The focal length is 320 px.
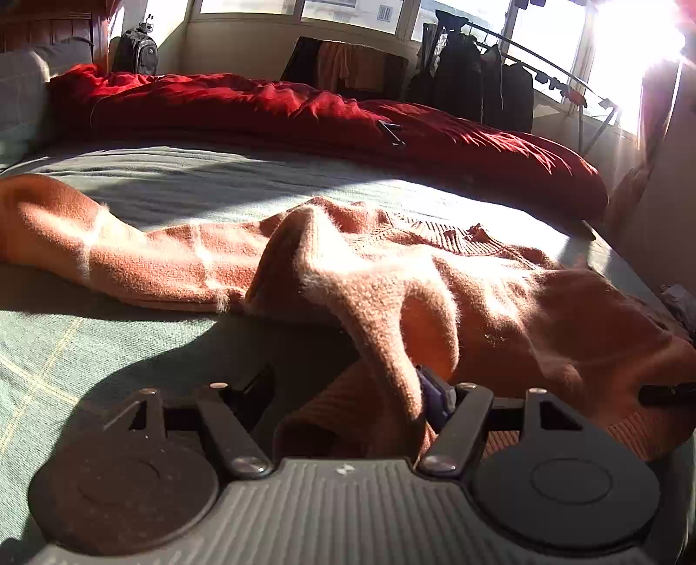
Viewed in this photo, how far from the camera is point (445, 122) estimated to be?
2.641 ft

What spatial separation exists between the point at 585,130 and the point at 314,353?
9.120 feet

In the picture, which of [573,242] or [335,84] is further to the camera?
[335,84]

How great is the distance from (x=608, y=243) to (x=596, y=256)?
1553 mm

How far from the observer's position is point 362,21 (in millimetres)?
1725

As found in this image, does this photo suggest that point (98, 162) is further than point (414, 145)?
No

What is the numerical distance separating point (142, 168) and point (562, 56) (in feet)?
10.184

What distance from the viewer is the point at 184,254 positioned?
10.49 inches

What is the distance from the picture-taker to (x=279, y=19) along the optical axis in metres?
1.623

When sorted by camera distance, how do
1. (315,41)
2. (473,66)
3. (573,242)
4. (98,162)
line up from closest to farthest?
(98,162) < (573,242) < (473,66) < (315,41)

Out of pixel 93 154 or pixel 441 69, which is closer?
pixel 93 154

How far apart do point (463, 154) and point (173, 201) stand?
640 mm

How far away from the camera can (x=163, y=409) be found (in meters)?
0.078

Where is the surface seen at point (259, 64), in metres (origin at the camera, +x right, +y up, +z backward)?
(-0.595, 1.599, -1.796)

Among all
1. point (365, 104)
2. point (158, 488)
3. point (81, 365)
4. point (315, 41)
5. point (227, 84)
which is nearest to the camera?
point (158, 488)

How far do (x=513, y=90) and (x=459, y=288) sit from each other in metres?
2.132

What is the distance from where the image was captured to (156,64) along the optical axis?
1.188 metres

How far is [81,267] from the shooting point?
0.649 feet

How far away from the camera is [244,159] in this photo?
0.556m

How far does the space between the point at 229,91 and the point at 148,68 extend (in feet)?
3.413

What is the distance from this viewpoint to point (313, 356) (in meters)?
0.220

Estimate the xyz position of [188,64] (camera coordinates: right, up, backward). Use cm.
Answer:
(-115.5, 168.3, -174.3)

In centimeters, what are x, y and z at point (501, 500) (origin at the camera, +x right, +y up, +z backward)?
(2.9, -3.8, -4.6)
